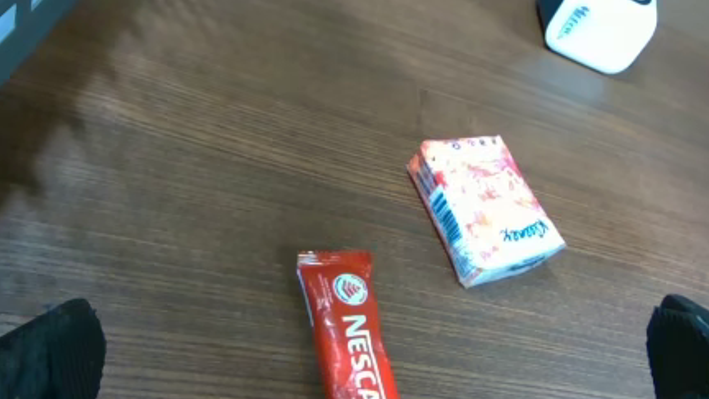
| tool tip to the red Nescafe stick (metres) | 0.11 |
